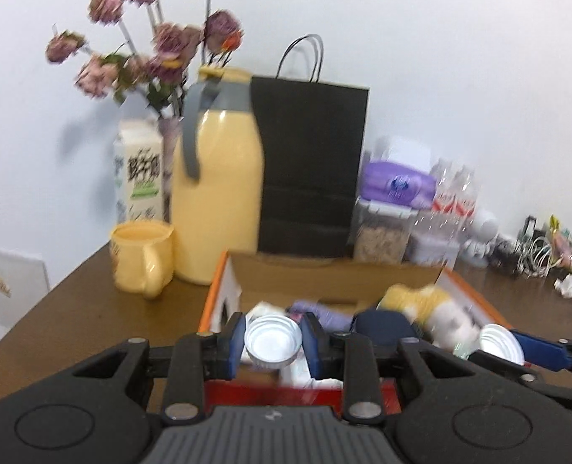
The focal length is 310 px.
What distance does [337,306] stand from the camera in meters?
0.431

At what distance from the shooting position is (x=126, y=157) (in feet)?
1.491

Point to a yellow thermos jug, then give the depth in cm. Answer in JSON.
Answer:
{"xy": [218, 190], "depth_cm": 41.1}

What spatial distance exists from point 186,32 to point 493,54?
2.284 ft

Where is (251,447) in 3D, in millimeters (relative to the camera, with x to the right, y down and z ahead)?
(-6, 39, 47)

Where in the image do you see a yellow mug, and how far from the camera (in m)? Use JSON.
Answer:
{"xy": [143, 259], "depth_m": 0.381}

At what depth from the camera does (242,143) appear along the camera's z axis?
41.5 centimetres

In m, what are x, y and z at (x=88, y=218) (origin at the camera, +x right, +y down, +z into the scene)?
(-0.504, -0.039, 0.684)

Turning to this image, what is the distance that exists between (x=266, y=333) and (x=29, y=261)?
96.5 centimetres

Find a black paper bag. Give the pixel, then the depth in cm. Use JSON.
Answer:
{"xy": [312, 165], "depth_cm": 54.6}

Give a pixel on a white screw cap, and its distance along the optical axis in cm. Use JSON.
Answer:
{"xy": [273, 343], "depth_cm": 13.6}

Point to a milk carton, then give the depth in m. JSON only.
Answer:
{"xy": [141, 173], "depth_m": 0.481}

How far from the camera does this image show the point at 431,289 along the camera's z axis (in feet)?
1.253

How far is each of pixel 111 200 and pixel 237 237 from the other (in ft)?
1.395

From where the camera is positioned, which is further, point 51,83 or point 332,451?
point 51,83

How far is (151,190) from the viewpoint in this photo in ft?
1.656

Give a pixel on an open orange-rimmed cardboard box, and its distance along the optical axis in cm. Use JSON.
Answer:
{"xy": [216, 288], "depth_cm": 30.7}

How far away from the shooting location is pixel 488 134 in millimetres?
619

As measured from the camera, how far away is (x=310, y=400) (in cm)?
19.8

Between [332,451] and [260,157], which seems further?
[260,157]

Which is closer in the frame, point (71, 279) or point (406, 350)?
point (406, 350)

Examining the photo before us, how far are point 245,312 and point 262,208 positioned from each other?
9.23 inches

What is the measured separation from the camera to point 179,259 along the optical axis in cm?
44.7
